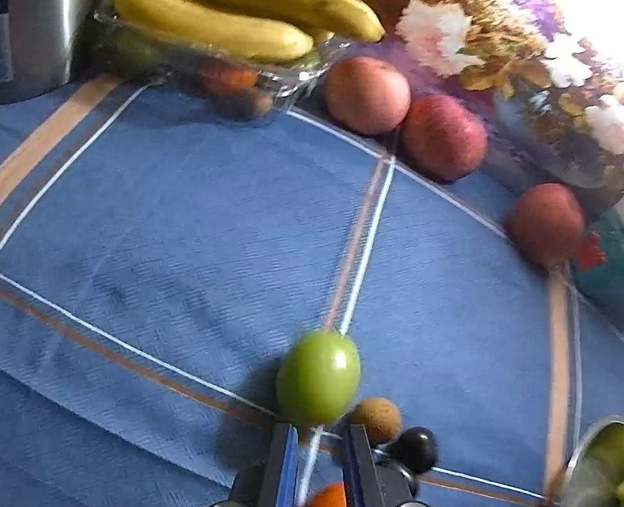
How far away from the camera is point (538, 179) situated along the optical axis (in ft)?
1.252

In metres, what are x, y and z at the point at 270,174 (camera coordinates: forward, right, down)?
(0.265, -0.028, -0.054)

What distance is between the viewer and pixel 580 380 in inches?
11.47

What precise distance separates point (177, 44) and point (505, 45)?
280 mm

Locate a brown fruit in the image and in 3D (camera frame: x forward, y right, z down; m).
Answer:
[375, 420], at (0.181, 0.032, 0.082)

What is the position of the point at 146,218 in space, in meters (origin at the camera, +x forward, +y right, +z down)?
(0.213, -0.094, -0.023)

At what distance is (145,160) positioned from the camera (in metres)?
0.234

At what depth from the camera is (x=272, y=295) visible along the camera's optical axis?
217mm

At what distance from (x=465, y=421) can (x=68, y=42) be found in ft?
1.273

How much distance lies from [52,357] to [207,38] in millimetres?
219

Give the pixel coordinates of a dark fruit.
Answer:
[415,449]

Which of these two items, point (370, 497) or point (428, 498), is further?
point (428, 498)

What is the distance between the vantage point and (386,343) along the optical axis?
22.9 centimetres

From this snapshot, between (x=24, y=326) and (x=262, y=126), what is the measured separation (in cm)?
21.2

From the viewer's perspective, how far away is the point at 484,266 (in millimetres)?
305

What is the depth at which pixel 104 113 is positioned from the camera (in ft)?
0.798

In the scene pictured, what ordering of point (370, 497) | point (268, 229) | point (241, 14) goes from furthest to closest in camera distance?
point (241, 14)
point (268, 229)
point (370, 497)

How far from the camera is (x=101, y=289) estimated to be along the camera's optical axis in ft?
0.598

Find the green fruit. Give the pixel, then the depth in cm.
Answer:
(319, 384), 16.4 cm

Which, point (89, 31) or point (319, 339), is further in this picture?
point (89, 31)
